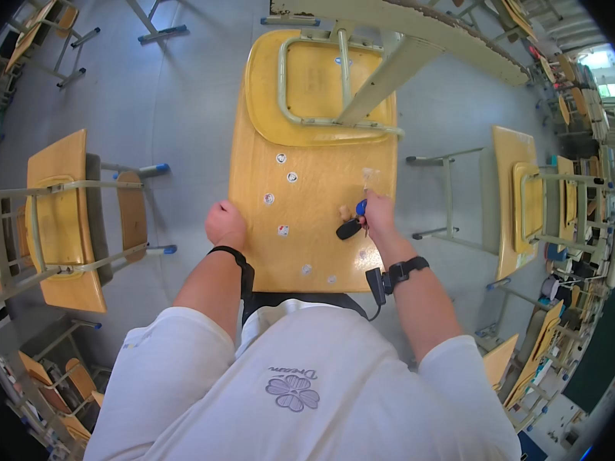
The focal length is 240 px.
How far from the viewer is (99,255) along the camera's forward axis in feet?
2.05

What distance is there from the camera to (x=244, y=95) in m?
0.47

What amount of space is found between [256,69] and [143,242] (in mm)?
748

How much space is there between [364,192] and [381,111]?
0.715 ft

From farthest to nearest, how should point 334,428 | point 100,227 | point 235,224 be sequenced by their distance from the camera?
point 100,227
point 235,224
point 334,428

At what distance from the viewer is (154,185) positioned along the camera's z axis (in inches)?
46.20

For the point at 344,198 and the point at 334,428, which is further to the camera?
the point at 344,198

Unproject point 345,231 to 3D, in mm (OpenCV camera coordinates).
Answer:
(90, 1, 556)

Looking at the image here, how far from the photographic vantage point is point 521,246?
688 millimetres

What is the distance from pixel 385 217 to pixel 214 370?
1.326 feet

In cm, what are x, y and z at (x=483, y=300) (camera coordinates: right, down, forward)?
(182.1, 71.6, 186.5)

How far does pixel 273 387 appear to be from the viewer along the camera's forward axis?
0.17 m

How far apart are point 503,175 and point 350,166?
636 mm

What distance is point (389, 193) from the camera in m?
0.57

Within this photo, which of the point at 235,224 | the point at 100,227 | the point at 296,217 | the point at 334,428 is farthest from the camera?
the point at 100,227

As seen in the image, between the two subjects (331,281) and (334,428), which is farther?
(331,281)

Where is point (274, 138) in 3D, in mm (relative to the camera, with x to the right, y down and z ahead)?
(-72, -206, 501)

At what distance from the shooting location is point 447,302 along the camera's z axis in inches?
13.05

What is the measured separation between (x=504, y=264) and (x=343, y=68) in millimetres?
896

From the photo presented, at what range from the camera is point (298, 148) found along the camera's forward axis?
1.701 ft

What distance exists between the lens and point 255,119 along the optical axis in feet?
1.57

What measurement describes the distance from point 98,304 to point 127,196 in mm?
401

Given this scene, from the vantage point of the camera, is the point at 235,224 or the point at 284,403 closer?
the point at 284,403
